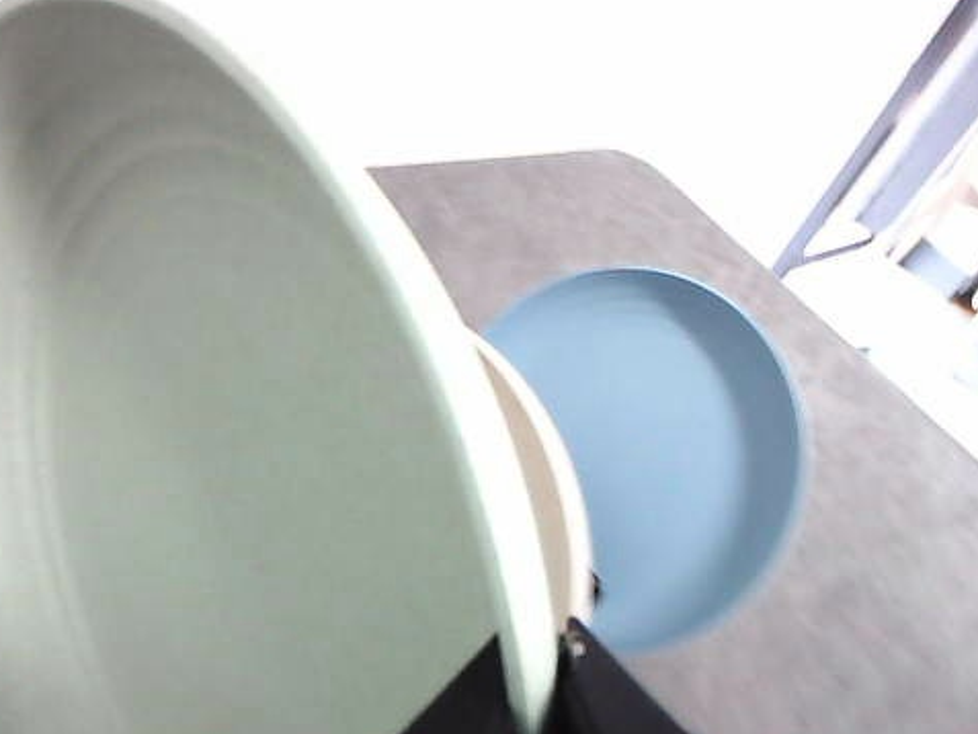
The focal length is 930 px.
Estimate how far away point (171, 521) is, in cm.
19.8
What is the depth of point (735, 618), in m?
0.59
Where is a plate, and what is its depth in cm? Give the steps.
Pixel: (671, 398)
Edges: (607, 270), (729, 607)
Size in the image = sqrt((729 - 607)^2 + (607 - 270)^2) = 358 px
Actual size: about 17.9 cm
Depth = focal length * actual size / size in the image = 930 * 17.9 / 358 = 46.5 cm
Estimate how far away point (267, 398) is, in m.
0.17
